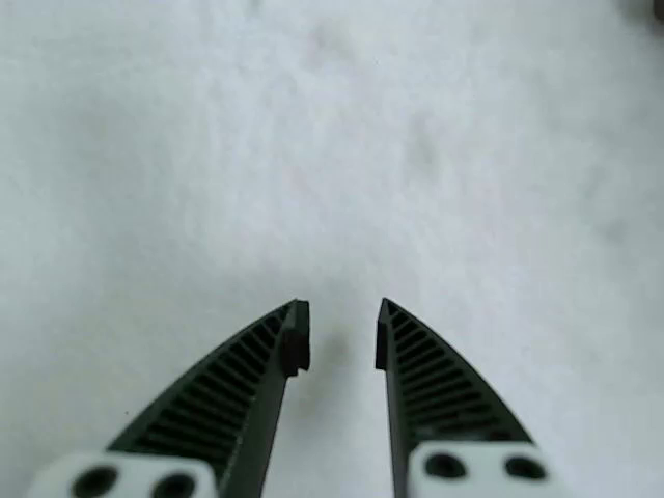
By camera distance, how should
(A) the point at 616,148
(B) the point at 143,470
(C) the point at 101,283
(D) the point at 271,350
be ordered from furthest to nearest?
1. (C) the point at 101,283
2. (A) the point at 616,148
3. (D) the point at 271,350
4. (B) the point at 143,470

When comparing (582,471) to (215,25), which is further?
(215,25)

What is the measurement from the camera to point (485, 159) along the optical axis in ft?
0.47

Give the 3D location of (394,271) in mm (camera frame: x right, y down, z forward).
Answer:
(19, 7, 142)

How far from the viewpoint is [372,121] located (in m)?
0.15

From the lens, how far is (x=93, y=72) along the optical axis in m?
0.17

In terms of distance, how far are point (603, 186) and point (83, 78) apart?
0.579 feet

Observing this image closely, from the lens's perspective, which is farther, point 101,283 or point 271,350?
point 101,283

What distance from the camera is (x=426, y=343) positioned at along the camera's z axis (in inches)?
4.27

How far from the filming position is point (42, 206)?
0.542ft

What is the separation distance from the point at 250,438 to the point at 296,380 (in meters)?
0.06

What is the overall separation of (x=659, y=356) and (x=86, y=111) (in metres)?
0.20

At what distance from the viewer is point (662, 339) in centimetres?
12.8

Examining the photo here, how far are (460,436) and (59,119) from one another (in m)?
0.17

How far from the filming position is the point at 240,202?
15.3 centimetres

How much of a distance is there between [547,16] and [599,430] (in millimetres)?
122

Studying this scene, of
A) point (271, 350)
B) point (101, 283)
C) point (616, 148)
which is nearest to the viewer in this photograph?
point (271, 350)

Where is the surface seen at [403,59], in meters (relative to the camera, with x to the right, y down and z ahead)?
(0.023, -0.060, 0.150)

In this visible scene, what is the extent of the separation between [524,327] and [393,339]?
0.151 ft

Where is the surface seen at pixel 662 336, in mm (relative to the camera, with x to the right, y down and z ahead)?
(90, 24, 128)

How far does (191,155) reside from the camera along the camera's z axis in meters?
0.16

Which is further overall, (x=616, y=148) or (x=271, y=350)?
(x=616, y=148)

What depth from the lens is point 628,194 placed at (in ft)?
0.44
